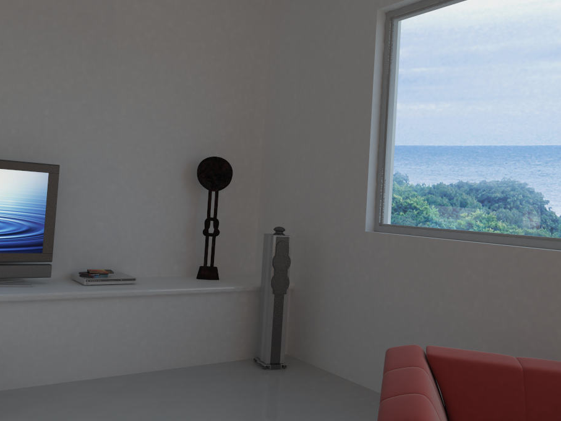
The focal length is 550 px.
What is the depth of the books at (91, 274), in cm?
442.0
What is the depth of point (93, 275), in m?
4.41
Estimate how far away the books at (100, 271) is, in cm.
444.5
